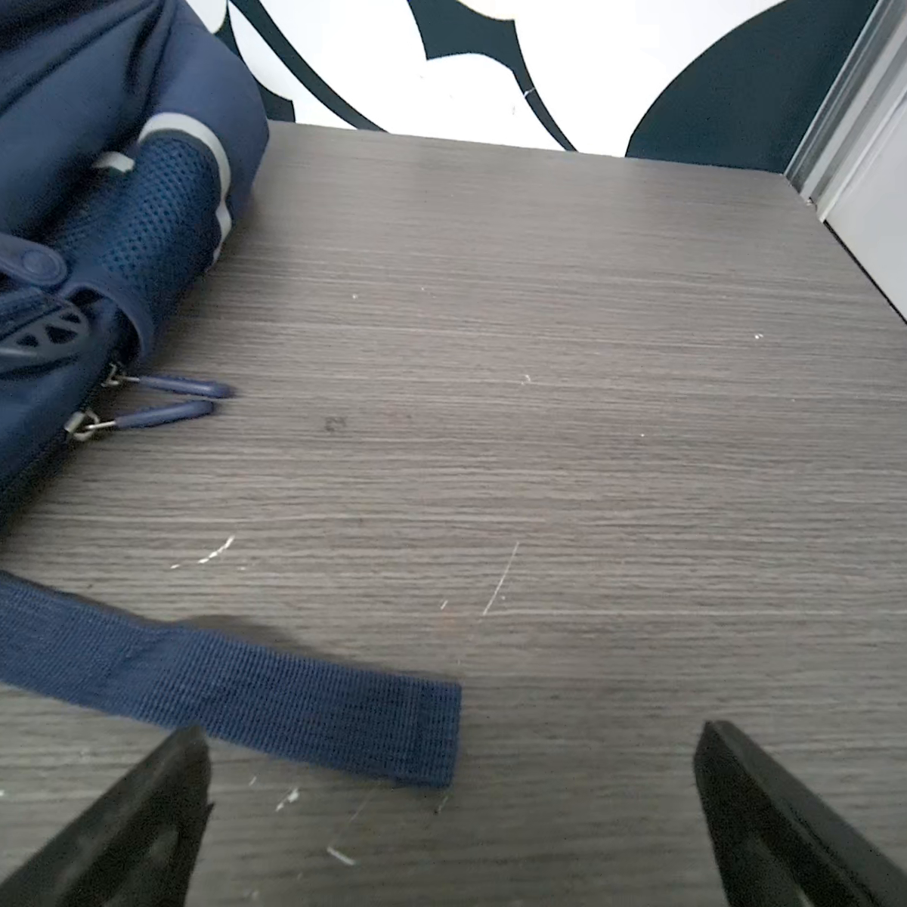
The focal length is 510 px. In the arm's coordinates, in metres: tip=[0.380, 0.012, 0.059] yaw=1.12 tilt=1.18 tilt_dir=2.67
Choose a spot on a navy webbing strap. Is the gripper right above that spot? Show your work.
Navy webbing strap: at (366, 722)
Spot straight below the gripper: (460, 794)
Gap right in the image ≈ -0.026 m
Gap up in the image ≈ 0.014 m
Image right, in the arm's axes = (cos(yaw), sin(yaw)) = (cos(1.12), sin(1.12)) = (0.436, 0.900)
Image up, in the arm's axes = (-sin(yaw), cos(yaw)) = (-0.900, 0.436)
Move = gap right × image right + gap up × image up = -0.026 × (0.436, 0.900) + 0.014 × (-0.900, 0.436) = (-0.024, -0.017) m
New position = tip + move = (0.380, 0.012) + (-0.024, -0.017) = (0.356, -0.005) m
Length of the move = √((-0.024)² + (-0.017)²) = 0.029 m
Lined up (within 0.02 m)? 0.029 ≥ 0.02, so no
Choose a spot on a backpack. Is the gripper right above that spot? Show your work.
Backpack: at (14, 156)
Spot straight below the gripper: (460, 794)
Gap right in the image ≈ -0.160 m
Gap up in the image ≈ 0.158 m
Image right, in the arm's axes = (cos(yaw), sin(yaw)) = (cos(1.12), sin(1.12)) = (0.436, 0.900)
Image up, in the arm's axes = (-sin(yaw), cos(yaw)) = (-0.900, 0.436)
Move = gap right × image right + gap up × image up = -0.160 × (0.436, 0.900) + 0.158 × (-0.900, 0.436) = (-0.212, -0.075) m
New position = tip + move = (0.380, 0.012) + (-0.212, -0.075) = (0.168, -0.063) m
Length of the move = √((-0.212)² + (-0.075)²) = 0.225 m
Lined up (within 0.02 m)? 0.225 ≥ 0.02, so no
